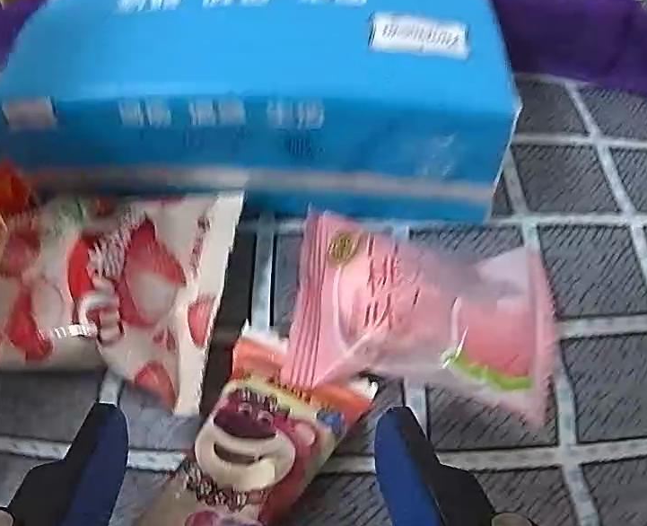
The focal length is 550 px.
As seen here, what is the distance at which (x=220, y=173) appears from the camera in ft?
0.520

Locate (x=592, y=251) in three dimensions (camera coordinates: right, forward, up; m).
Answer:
(0.089, 0.167, 0.004)

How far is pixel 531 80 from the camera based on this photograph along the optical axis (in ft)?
0.706

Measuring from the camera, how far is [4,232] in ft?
0.491

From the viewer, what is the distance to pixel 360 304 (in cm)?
13.8

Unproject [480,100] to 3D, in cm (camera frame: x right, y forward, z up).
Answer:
(4.0, 12.9, 4.0)

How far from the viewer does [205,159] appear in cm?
15.4

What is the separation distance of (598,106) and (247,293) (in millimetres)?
165

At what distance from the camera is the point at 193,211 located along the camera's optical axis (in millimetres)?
160

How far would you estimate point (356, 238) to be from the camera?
15.0cm

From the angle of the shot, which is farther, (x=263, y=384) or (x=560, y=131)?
(x=560, y=131)

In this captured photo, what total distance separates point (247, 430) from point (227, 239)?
0.198 feet

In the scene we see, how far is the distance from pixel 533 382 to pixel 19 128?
0.160 m

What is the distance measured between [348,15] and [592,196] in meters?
0.106

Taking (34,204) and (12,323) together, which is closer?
(12,323)

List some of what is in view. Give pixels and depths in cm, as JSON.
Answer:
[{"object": "bear packet", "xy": [230, 474], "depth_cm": 10.7}]

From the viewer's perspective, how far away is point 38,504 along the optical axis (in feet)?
0.234

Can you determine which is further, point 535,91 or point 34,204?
point 535,91
